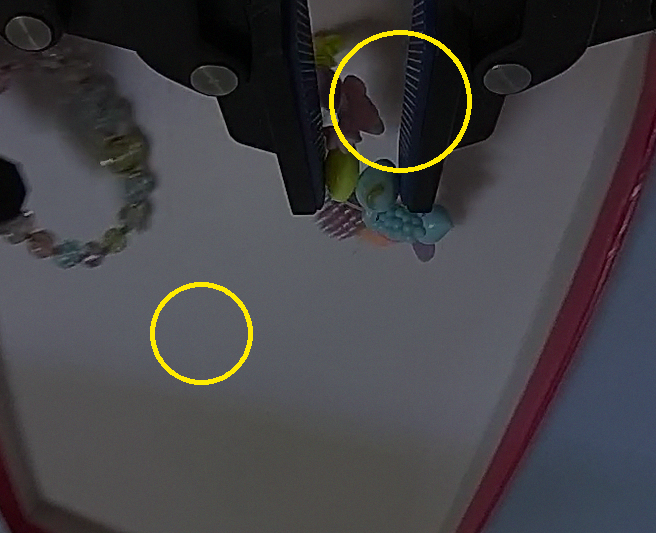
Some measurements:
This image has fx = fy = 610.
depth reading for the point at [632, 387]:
16.6 cm
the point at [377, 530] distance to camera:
22.4 cm
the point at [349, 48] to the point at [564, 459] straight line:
14.6 cm
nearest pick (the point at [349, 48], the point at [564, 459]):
the point at [349, 48]
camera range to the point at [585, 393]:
17.1 cm
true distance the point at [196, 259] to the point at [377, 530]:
12.8 cm
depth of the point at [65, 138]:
17.7 cm
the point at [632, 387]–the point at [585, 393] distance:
1.5 cm
